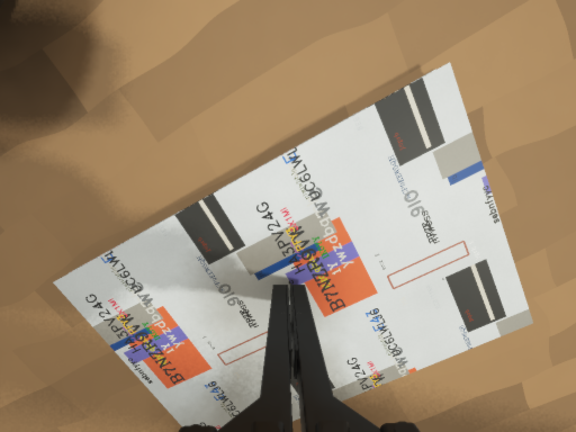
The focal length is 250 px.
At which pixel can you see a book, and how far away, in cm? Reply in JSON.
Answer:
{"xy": [329, 228], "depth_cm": 11.0}

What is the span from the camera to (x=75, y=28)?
0.097m

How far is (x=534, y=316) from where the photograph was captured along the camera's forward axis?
0.134 m

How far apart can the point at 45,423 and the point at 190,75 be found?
0.703ft

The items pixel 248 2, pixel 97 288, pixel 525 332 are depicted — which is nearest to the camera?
pixel 248 2

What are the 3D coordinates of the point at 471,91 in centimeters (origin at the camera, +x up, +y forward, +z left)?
(5.1, 10.4, -7.5)

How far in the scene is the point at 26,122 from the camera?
106 mm

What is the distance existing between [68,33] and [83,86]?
0.060 feet

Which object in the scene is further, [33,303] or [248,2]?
[33,303]

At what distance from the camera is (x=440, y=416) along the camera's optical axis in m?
0.153

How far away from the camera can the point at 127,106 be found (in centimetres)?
10.5

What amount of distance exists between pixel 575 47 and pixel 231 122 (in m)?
0.140

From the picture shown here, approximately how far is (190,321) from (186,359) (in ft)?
0.076

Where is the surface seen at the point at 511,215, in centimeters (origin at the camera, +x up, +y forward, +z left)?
(0.0, 11.9, -10.4)

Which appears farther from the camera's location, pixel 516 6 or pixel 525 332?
pixel 525 332

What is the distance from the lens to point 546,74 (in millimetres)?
103

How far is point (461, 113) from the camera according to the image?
3.83 inches

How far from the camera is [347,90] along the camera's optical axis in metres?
0.104
